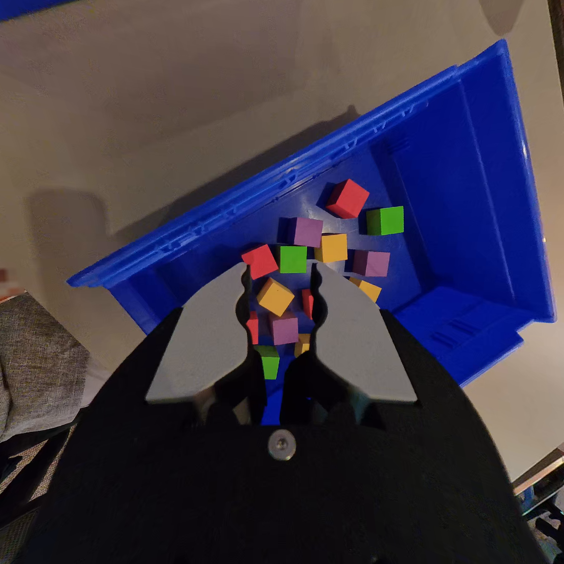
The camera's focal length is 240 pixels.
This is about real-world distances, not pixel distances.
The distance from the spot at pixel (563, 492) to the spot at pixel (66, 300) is 2794 mm.
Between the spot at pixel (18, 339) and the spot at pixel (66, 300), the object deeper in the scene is the spot at pixel (18, 339).
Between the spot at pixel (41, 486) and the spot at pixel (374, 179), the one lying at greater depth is the spot at pixel (41, 486).
